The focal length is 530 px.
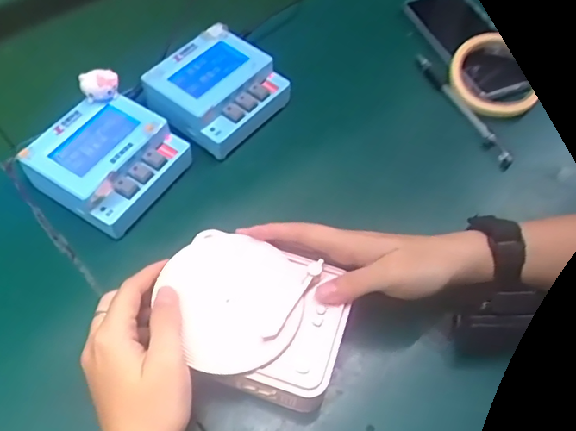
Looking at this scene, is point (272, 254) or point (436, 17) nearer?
point (272, 254)

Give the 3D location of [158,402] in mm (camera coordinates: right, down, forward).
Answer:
(-76, 110, 313)

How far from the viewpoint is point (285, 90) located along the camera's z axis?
0.501 meters

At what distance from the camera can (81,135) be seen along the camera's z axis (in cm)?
45.1

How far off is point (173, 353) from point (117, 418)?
4.7 cm

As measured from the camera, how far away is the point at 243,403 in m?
0.377

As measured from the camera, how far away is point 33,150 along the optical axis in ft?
1.420

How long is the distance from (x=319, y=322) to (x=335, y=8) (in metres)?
0.454

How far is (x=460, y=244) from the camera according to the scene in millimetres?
381

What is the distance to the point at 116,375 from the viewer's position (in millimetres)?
316

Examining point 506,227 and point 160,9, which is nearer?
point 506,227

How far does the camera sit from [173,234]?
471 millimetres

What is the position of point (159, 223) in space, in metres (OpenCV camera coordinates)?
(-0.112, 0.007, 0.461)

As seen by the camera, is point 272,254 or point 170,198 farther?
point 170,198

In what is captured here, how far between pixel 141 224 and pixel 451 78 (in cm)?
34.1

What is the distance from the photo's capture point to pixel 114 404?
12.30 inches

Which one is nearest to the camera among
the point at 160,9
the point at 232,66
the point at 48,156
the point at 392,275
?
the point at 392,275

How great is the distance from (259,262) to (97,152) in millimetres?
170

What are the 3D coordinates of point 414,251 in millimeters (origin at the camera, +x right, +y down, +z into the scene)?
(87, 25, 365)

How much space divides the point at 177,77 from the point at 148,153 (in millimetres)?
87

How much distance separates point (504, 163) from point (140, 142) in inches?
13.09

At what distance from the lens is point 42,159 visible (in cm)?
42.7

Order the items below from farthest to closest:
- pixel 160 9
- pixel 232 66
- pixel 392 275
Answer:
pixel 160 9
pixel 232 66
pixel 392 275
